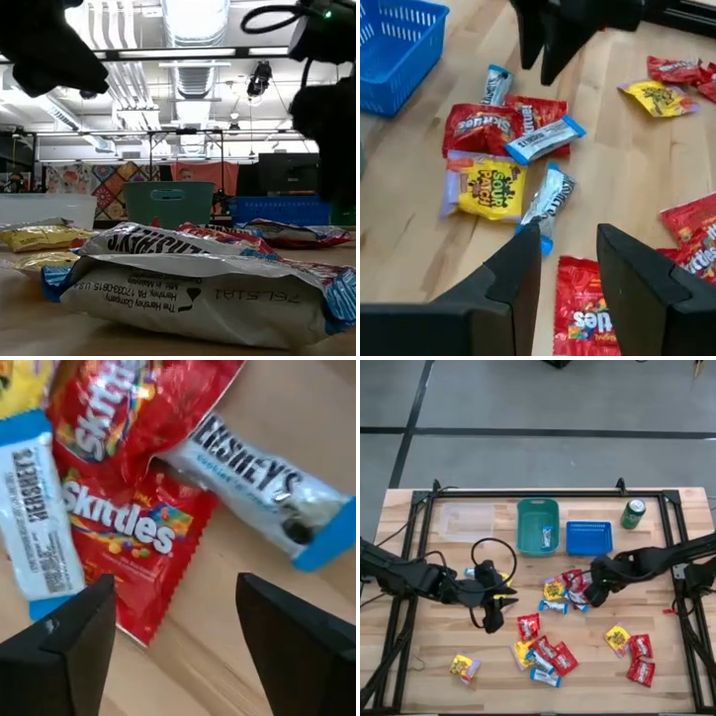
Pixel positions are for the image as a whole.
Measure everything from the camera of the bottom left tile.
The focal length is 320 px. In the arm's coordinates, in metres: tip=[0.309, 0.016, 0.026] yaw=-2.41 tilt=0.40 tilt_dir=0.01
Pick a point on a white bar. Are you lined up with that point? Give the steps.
White bar: at (37, 522)
Where the gripper would land: (203, 571)
Error right in the picture ≈ -0.068 m
Error up in the picture ≈ 0.022 m
Picture right, in the arm's axes = (cos(yaw), sin(yaw)) = (cos(-2.41), sin(-2.41)) = (-0.744, -0.668)
Picture up, in the arm's axes = (-sin(yaw), cos(yaw)) = (0.668, -0.744)
Move = error right × picture right + error up × picture up = -0.068 × (-0.744, -0.668) + 0.022 × (0.668, -0.744) = (0.065, 0.029) m
Target = tip + move = (0.309, 0.016) + (0.065, 0.029) = (0.374, 0.045) m
Distance to move = √(0.065² + 0.029²) = 0.071 m
Lined up (within 0.02 m)? 0.071 ≥ 0.02, so no
